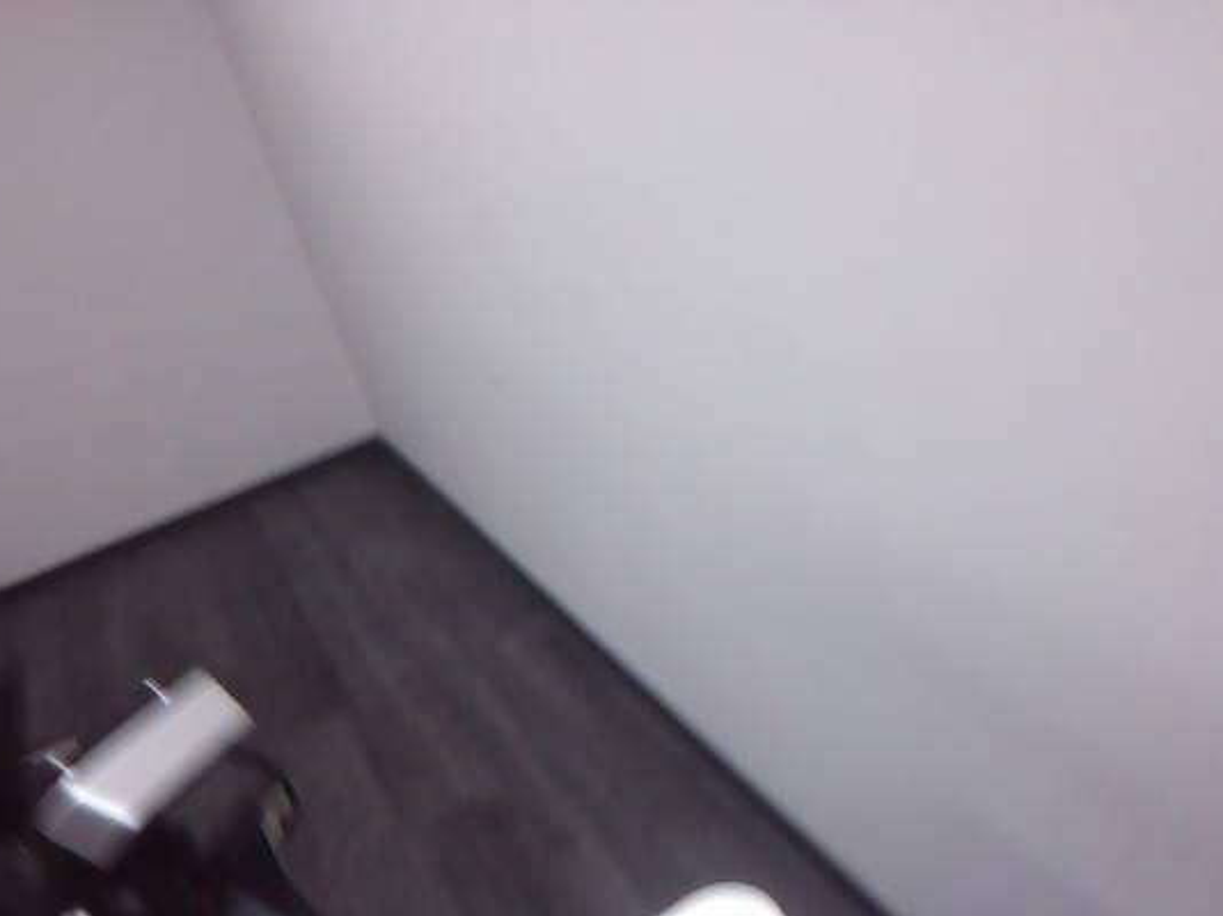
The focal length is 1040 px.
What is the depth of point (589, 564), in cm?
206.0
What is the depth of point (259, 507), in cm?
362.9
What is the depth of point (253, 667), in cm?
273.6
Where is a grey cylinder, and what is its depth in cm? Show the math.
Position in the image: (143, 768)
Opposite edges: (106, 735), (171, 800)
Apparent size = sqrt((171 - 106)^2 + (800 - 735)^2) = 92 px
True size: about 2.8 cm
Distance = focal length * true size / apparent size = 1040 * 2.8 / 92 = 31.7 cm
